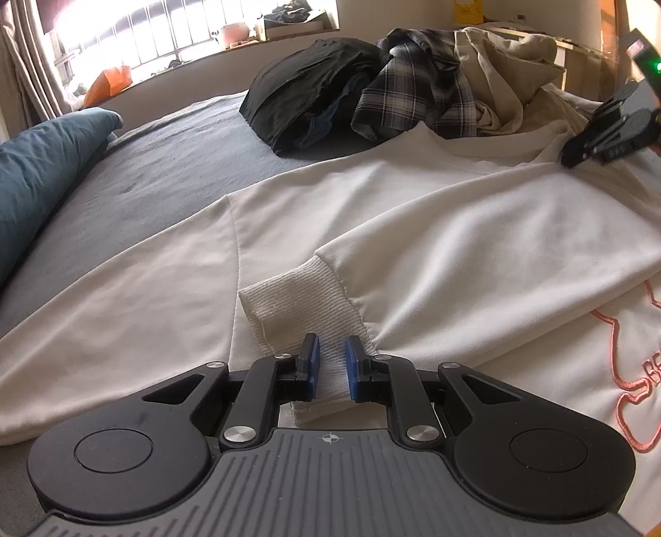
**Question:** Which has the larger distance to the camera, point (478, 294) or point (527, 185)?
**Answer:** point (527, 185)

**Question:** What is the distance between the camera and point (374, 6), in centimetres? Leave out the unit.
**Answer:** 119.8

**Question:** Give me the depth of point (571, 336). Measure in centimetres. Leave out the unit.
**Answer:** 14.0

**Question:** Straight-line distance, point (450, 178) to point (571, 336), in centimetres? Leave out the unit.
**Answer:** 17.0

**Question:** Please tell me the depth of point (183, 199) as seen from the camera. Measure in centimetres. Leave out the unit.
**Answer:** 31.6

**Question:** Checking: how far is point (374, 6) from point (91, 104), in centimetres? Leave out the unit.
**Answer:** 155.8

**Question:** Tell me the distance between point (478, 294) and point (183, 199). Measure in centimetres. Leave out the unit.
**Answer:** 30.9

**Question:** Compute the depth of point (91, 104) in camera coordinates. Measure in centimetres. Leave out the unit.
**Answer:** 103.0

